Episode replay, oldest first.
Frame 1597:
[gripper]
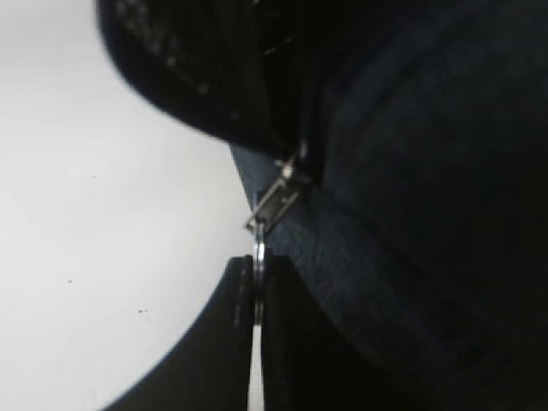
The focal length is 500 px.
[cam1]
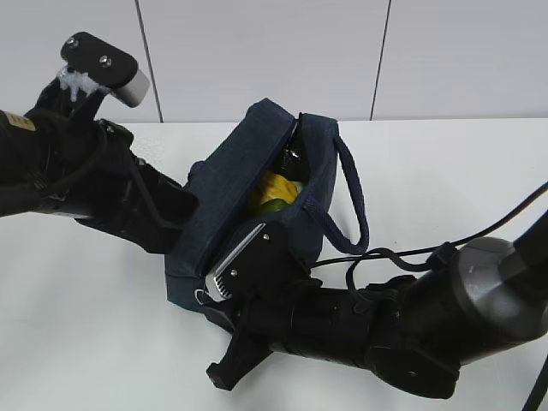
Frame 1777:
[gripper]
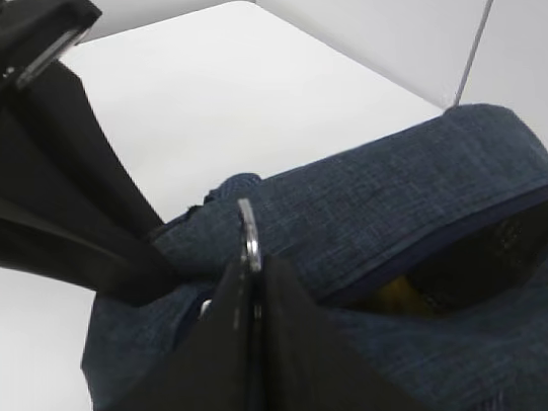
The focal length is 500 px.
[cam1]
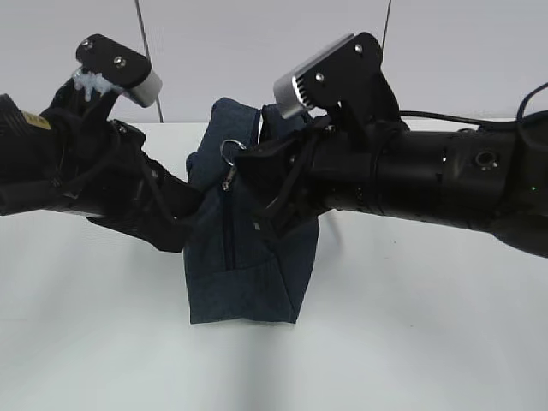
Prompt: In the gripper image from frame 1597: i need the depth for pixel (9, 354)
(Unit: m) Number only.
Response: 0.171

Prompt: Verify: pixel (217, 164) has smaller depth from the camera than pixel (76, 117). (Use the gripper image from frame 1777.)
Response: No

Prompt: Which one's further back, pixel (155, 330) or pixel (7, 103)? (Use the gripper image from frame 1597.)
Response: pixel (7, 103)

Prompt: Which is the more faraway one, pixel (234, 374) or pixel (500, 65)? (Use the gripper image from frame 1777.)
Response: pixel (500, 65)

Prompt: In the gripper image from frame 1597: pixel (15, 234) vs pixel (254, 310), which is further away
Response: pixel (15, 234)

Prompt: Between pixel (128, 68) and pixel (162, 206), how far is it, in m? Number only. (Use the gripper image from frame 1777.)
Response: 0.307

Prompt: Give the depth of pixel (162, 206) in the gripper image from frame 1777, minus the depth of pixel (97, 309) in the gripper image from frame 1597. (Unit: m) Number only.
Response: 0.304

